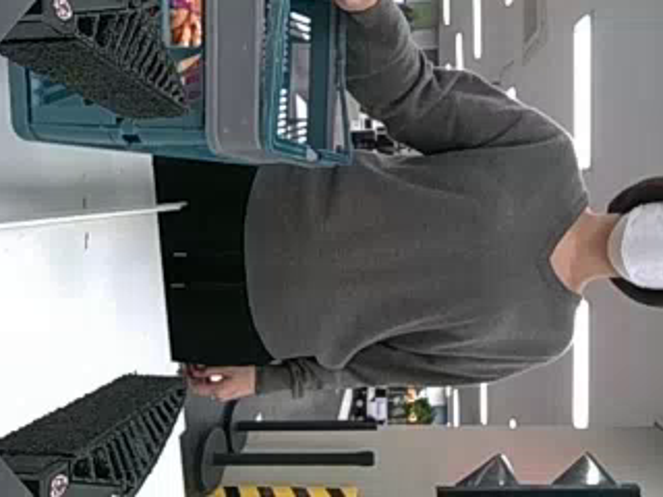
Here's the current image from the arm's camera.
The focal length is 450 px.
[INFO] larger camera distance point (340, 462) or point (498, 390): point (498, 390)
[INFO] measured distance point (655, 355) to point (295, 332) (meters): 3.02
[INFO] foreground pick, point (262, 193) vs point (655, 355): point (262, 193)
